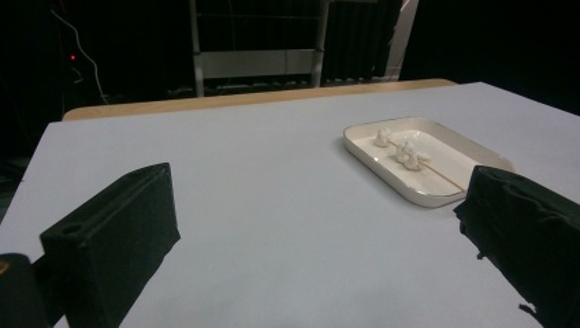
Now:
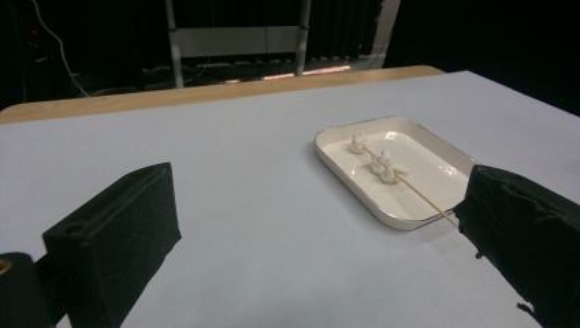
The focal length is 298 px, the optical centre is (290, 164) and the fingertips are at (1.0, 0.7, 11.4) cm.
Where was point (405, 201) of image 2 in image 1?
[429, 184]
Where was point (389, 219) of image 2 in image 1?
[416, 196]
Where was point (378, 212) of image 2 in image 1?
[406, 191]
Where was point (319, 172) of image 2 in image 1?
[349, 163]
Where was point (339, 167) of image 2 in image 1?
[369, 155]
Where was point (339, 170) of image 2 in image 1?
[369, 157]
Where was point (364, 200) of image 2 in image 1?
[393, 182]
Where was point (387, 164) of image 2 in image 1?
[411, 153]
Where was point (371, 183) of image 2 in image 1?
[397, 170]
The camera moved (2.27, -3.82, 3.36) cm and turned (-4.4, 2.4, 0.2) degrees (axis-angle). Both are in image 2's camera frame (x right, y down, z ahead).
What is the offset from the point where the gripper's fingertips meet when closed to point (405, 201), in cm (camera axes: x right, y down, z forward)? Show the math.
In image 1: (429, 184)
Lens distortion: small
With the camera's turn undone = (429, 184) rotated by (4.4, -2.4, -0.2) degrees = (414, 160)
Shift in y = 160 - 201 = -41 px
Pixels from centre = 160 - 164 = -4 px
Depth = (focal length * move down - pixels from centre * move ahead) / shift = (298 * (-3.82) - (-4) * 3.36) / (-41) = (-1138.36 - (-13.44)) / (-41) = -1124.92 / (-41) = 27.4 cm
Right of the camera ≈ 10.7 cm
Down from the camera ≈ 3.4 cm
From the fingertips = (right, down, depth) - fingertips = (10.7, 3.4, 27.4) - (1.0, 0.7, 11.4) = (9.7, 2.7, 16.0) cm
Between the fingers? no
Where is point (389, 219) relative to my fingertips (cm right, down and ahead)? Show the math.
In image 1: (416, 196)
Lens distortion: small
With the camera's turn undone = (416, 196) rotated by (4.4, -2.4, -0.2) degrees = (401, 172)
Shift in y = 172 - 219 = -47 px
Pixels from centre = 172 - 164 = 8 px
Depth = (focal length * move down - pixels from centre * move ahead) / shift = (298 * (-3.82) - 8 * 3.36) / (-47) = (-1138.36 - 26.88) / (-47) = -1165.24 / (-47) = 24.8 cm
Right of the camera = (x - centre x) * depth / focal length = (389 - 290) * 24.8 / 298 = 8.2 cm
Down from the camera = (y - centre y) * depth / focal length = (219 - 164) * 24.8 / 298 = 4.6 cm
From the fingertips = (right, down, depth) - fingertips = (8.2, 4.6, 24.8) - (1.0, 0.7, 11.4) = (7.2, 3.9, 13.4) cm
Between the fingers? no
